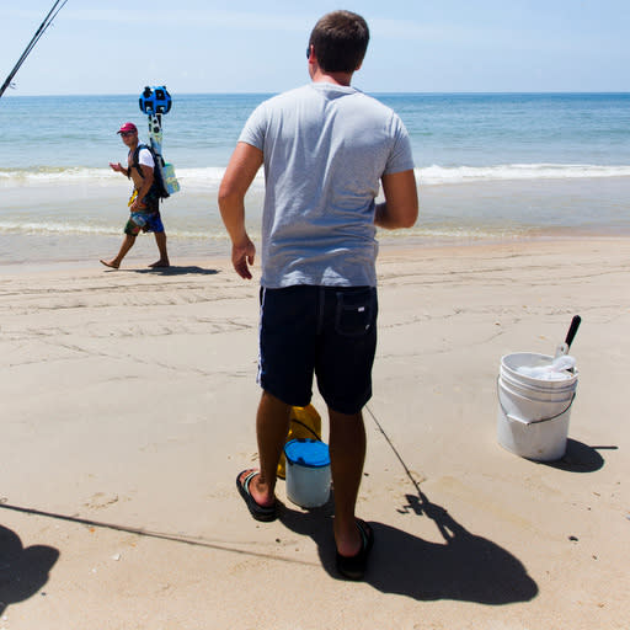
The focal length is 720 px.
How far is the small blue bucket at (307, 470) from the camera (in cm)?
302.7
